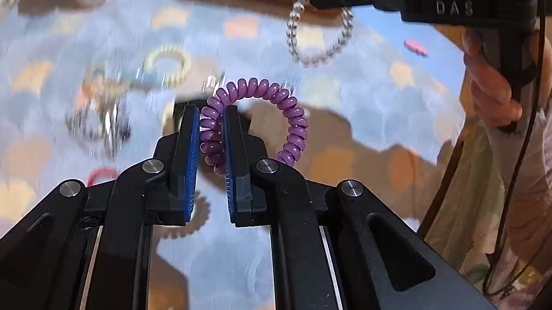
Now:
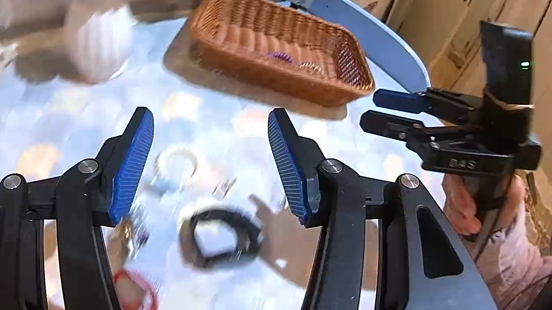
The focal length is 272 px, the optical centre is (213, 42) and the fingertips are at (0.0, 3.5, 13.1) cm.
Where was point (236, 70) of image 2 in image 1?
out of view
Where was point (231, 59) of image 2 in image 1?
out of view
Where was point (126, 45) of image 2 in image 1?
out of view
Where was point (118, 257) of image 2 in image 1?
[98, 157]
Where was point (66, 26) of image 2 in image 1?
out of view
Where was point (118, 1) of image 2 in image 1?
out of view
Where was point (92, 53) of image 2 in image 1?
out of view
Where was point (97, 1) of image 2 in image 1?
out of view
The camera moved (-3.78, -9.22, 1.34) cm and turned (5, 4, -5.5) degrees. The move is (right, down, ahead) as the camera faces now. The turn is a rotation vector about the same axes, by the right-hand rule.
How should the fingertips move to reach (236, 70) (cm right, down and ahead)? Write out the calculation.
Same point in image 1: out of view, so can't triangulate
Estimated depth ≈ 38.0 cm
Right of the camera = (x − centre x) × depth / focal length = (236 − 213) × 38.0 / 272 = 3.2 cm
Down from the camera = (y − centre y) × depth / focal length = (70 − 42) × 38.0 / 272 = 3.9 cm
From the fingertips = (right, down, depth) − fingertips = (3.2, 3.9, 38.0) − (0.0, 3.5, 13.1) = (3.2, 0.4, 24.9) cm
Would the fingertips close on that exact spot? no
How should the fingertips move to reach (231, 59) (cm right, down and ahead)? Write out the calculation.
Same point in image 1: out of view, so can't triangulate
Estimated depth ≈ 35.5 cm
Right of the camera = (x − centre x) × depth / focal length = (231 − 213) × 35.5 / 272 = 2.3 cm
Down from the camera = (y − centre y) × depth / focal length = (59 − 42) × 35.5 / 272 = 2.2 cm
From the fingertips = (right, down, depth) − fingertips = (2.3, 2.2, 35.5) − (0.0, 3.5, 13.1) = (2.3, -1.3, 22.4) cm
Would the fingertips close on that exact spot? no
